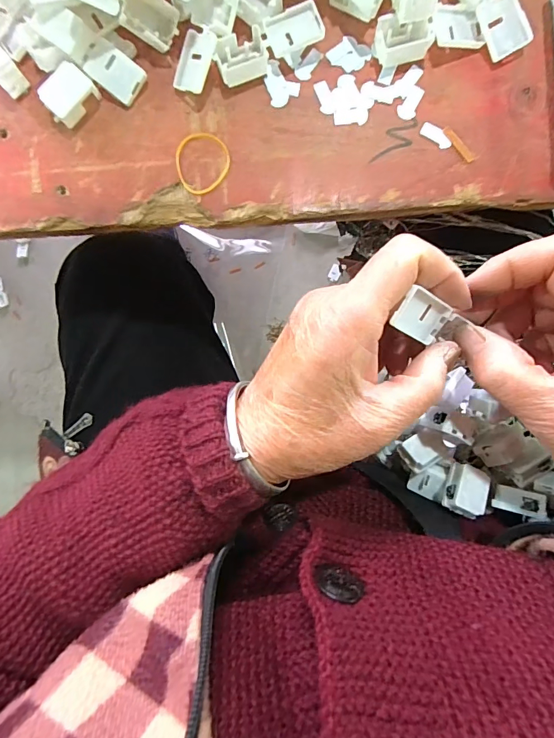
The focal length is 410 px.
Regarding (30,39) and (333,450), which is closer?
(333,450)

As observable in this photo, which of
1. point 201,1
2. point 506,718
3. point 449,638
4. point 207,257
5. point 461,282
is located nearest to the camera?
point 506,718

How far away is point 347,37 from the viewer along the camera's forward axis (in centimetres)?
21.2

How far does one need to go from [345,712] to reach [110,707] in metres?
0.078

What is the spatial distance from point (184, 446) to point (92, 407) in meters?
0.153

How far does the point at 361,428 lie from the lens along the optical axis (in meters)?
0.168

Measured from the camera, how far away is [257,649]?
0.157 metres

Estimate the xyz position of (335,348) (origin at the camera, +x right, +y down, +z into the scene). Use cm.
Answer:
(2.3, -0.8, 15.7)

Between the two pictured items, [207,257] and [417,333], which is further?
[207,257]

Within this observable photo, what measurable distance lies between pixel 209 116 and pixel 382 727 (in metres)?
0.269

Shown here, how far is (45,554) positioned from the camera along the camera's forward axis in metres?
0.187

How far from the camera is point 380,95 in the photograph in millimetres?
211

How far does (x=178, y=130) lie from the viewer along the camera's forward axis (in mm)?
216

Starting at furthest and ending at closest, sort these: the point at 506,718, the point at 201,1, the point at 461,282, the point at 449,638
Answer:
the point at 201,1 → the point at 461,282 → the point at 449,638 → the point at 506,718

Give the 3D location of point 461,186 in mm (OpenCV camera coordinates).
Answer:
(95, -95, 209)

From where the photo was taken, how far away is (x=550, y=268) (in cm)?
16.7

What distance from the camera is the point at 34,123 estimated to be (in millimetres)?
222

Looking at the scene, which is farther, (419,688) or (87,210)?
(87,210)

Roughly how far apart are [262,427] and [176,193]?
0.441ft

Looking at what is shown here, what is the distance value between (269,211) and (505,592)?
0.207m

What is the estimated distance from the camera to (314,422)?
16.9 cm

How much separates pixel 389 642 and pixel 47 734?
0.382 ft

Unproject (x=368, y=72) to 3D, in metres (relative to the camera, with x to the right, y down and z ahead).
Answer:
(0.048, -0.155, 0.211)
